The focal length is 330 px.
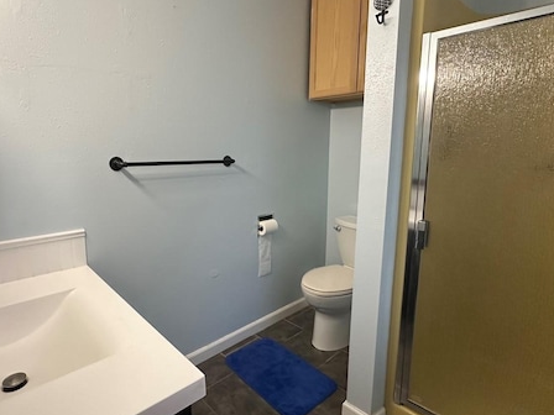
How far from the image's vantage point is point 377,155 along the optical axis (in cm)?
135

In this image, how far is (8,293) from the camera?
106cm

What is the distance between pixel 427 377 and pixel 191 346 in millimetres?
1188

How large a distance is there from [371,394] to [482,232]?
0.83m

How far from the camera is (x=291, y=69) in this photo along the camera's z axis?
2116 mm

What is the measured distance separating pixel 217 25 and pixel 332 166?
131 cm

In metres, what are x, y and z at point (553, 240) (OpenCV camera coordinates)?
(0.89, 0.10, 1.17)

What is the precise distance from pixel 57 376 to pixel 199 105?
1.29m

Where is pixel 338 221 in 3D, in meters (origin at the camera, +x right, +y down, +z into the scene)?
(0.41, 0.09, 2.37)

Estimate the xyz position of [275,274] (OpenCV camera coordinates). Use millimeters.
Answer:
(-30, 460, 2295)

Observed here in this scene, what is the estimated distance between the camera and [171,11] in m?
1.47

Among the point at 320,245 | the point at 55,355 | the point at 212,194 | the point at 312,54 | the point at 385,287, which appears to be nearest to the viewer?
the point at 55,355

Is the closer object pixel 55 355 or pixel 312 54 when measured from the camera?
pixel 55 355

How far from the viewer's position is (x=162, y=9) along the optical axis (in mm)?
1443

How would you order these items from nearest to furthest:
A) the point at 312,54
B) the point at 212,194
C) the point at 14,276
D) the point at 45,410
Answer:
1. the point at 45,410
2. the point at 14,276
3. the point at 212,194
4. the point at 312,54

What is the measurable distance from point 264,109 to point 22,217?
4.51 ft

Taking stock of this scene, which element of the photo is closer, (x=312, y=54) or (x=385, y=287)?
(x=385, y=287)

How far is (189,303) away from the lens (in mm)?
1804

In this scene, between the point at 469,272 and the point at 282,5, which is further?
the point at 282,5

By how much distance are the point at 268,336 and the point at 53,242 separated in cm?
146

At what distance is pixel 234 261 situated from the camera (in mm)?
2003

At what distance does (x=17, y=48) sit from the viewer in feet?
3.52

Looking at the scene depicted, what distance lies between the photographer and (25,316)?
1016mm
